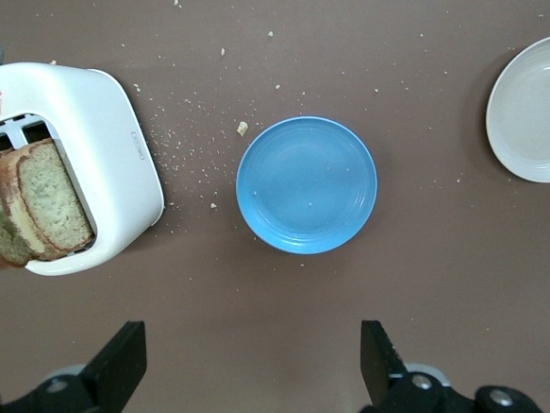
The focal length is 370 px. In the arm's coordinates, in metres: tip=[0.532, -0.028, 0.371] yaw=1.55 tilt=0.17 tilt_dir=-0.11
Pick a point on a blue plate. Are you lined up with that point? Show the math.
Blue plate: pixel (307, 176)
Going straight down, the gripper lands at: (274, 167)
Offset right in the image: about 0.047 m
Offset up in the image: about -0.015 m
Image right, in the arm's axes = (cos(yaw), sin(yaw)) = (cos(1.55), sin(1.55)) = (0.021, 1.000)
Image up, in the arm's axes = (-sin(yaw), cos(yaw)) = (-1.000, 0.021)
Move = offset right * image right + offset up * image up = 0.047 * (0.021, 1.000) + (-0.015) * (-1.000, 0.021) = (0.016, 0.047) m
Target = tip + move = (0.532, -0.028) + (0.016, 0.047) = (0.548, 0.019) m
Distance to move = sqrt(0.016^2 + 0.047^2) = 0.050 m
Lined up (within 0.02 m)? 0.050 >= 0.02, so no
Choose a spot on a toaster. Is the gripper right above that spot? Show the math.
Toaster: pixel (25, 103)
Going straight down, the gripper lands at: (274, 167)
Offset right in the image: about -0.235 m
Offset up in the image: about 0.098 m
Image right, in the arm's axes = (cos(yaw), sin(yaw)) = (cos(1.55), sin(1.55)) = (0.021, 1.000)
Image up, in the arm's axes = (-sin(yaw), cos(yaw)) = (-1.000, 0.021)
Move = offset right * image right + offset up * image up = -0.235 * (0.021, 1.000) + 0.098 * (-1.000, 0.021) = (-0.103, -0.233) m
Target = tip + move = (0.532, -0.028) + (-0.103, -0.233) = (0.429, -0.261) m
Distance to move = sqrt((-0.103)^2 + (-0.233)^2) = 0.255 m
Lined up (within 0.02 m)? 0.255 >= 0.02, so no
